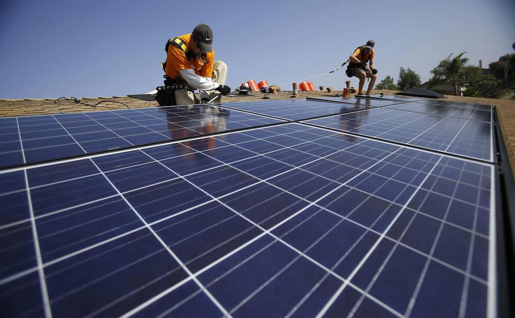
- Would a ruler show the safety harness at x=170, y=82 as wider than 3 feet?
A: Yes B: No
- B
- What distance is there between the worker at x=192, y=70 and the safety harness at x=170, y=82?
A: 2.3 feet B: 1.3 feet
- B
